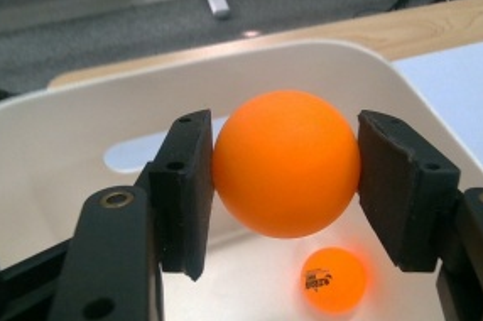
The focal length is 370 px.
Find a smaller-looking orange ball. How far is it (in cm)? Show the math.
Pixel: (335, 279)
Edge pixels: (318, 312), (348, 250)
Apparent size = √((348 - 318)² + (312 - 250)²) = 69 px
Physical size ≈ 4.2 cm
Depth = focal length × physical size / apparent size = 370 × 4.2 / 69 = 22.5 cm
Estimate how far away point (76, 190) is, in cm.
17.8
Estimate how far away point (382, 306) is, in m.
0.225
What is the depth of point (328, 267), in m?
0.227
